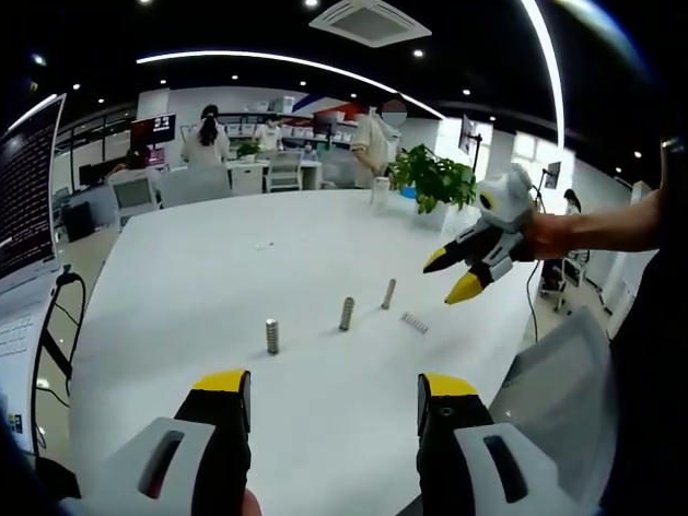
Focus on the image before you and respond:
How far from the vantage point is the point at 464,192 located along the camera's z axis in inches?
31.51

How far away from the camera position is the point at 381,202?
1.101 m

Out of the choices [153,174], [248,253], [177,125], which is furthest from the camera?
[177,125]

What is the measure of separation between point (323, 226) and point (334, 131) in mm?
3999

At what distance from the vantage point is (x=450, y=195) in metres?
0.817

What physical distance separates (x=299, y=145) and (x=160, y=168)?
3534 millimetres

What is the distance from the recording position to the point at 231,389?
0.074 m

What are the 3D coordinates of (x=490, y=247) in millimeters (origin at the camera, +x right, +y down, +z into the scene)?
(209, -17, 282)

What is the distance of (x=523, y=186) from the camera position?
0.205 meters

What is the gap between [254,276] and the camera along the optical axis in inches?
17.60

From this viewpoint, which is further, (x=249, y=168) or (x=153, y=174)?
(x=249, y=168)

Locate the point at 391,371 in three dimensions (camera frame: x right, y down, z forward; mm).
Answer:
(65, 154, 285)

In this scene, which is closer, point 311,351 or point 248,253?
point 311,351

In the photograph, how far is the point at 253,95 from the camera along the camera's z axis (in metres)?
4.336

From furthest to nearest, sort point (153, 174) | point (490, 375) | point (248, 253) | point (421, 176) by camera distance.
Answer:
point (153, 174)
point (421, 176)
point (248, 253)
point (490, 375)

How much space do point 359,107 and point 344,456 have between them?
722.6 centimetres

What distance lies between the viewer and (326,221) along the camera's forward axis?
81.0cm

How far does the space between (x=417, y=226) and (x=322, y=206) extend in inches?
16.46

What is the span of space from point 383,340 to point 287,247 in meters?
0.357

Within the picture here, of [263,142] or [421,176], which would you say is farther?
[263,142]

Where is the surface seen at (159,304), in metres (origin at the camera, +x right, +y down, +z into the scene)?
(-0.337, 0.080, 0.317)

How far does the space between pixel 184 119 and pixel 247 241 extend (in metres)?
5.681

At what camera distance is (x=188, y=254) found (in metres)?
0.490
